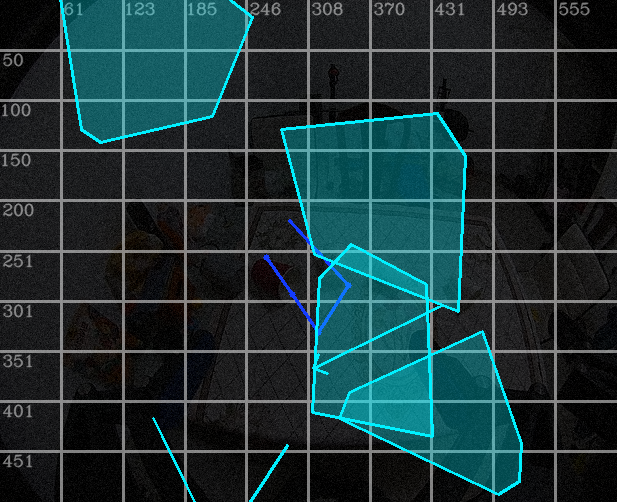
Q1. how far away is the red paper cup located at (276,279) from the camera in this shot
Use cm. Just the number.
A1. 51.9

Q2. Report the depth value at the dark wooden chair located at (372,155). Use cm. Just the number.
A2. 119.7

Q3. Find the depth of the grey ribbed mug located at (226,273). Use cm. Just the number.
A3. 54.2

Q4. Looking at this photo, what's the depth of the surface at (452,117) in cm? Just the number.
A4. 149.1

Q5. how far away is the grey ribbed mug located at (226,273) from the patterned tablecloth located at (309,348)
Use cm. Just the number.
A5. 25.8

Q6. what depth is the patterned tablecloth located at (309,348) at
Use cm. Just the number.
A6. 49.3

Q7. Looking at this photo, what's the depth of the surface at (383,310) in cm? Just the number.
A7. 53.8

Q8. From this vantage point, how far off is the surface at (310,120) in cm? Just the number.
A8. 121.5

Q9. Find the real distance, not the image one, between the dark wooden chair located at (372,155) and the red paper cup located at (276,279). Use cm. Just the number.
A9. 101.9

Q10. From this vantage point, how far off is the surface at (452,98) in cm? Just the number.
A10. 159.1

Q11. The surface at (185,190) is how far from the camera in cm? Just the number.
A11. 76.8

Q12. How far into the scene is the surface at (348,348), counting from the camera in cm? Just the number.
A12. 48.7

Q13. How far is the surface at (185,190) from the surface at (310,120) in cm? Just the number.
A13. 85.6

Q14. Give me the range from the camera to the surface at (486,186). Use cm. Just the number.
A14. 211.7

